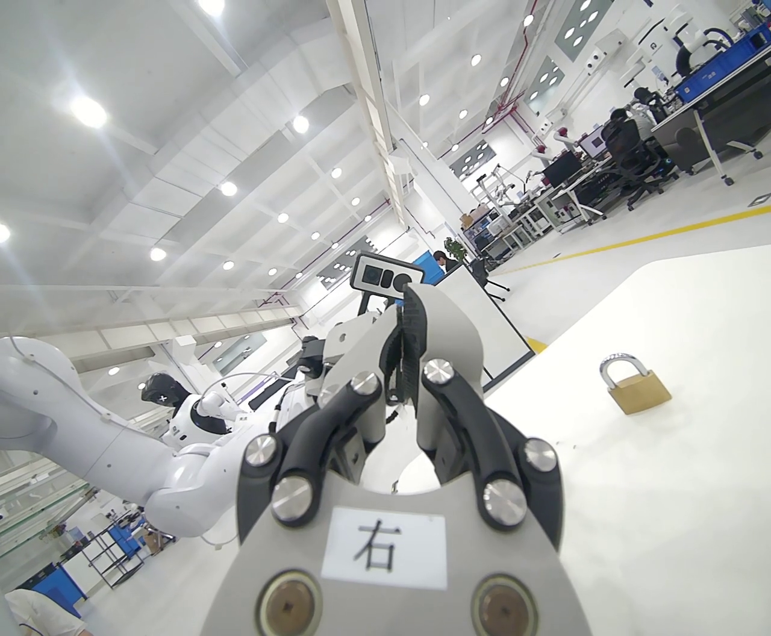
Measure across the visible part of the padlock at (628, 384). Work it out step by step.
Physical size ≈ 4.2 cm
Endpoints: (613, 397), (649, 369)
Size in the image = √((649 - 613)² + (397 - 369)²) = 46 px
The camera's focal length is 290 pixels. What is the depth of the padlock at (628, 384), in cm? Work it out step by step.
Depth = focal length × physical size / size in the image = 290 × 4.2 / 46 = 26.5 cm
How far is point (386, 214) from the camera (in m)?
5.985
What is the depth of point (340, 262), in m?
6.017
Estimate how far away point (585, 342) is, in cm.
42.6
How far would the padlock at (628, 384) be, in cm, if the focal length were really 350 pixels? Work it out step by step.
Depth = focal length × physical size / size in the image = 350 × 4.2 / 46 = 32.0 cm
